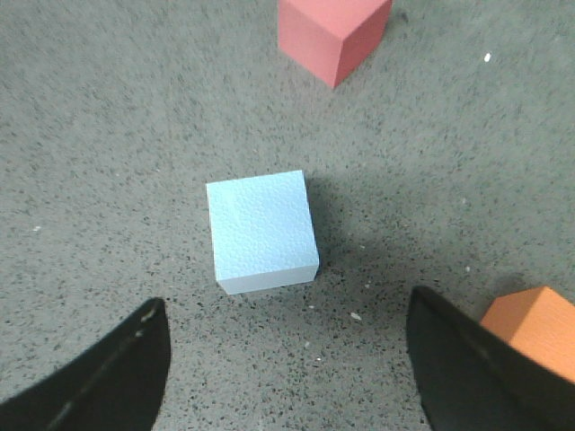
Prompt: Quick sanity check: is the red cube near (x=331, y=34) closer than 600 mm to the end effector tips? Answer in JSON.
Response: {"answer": true}

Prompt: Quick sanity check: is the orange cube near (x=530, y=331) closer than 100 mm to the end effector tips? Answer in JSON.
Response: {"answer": false}

